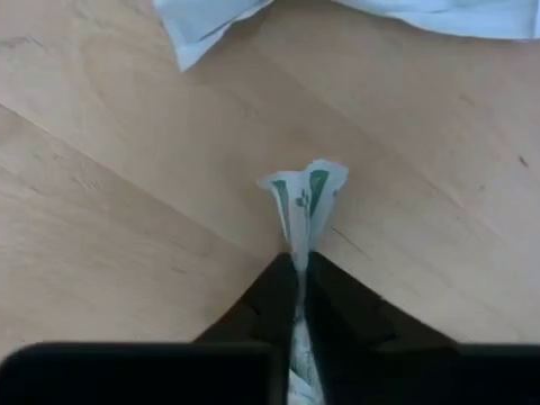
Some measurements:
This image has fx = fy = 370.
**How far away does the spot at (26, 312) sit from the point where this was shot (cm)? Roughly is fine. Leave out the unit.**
11

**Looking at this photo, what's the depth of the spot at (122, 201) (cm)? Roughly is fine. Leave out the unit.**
10

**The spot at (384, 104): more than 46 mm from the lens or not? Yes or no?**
Yes

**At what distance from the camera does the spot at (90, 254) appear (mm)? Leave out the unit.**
105

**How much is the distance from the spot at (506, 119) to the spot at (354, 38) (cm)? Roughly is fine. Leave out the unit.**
4

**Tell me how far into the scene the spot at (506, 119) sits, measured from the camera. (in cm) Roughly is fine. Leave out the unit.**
9

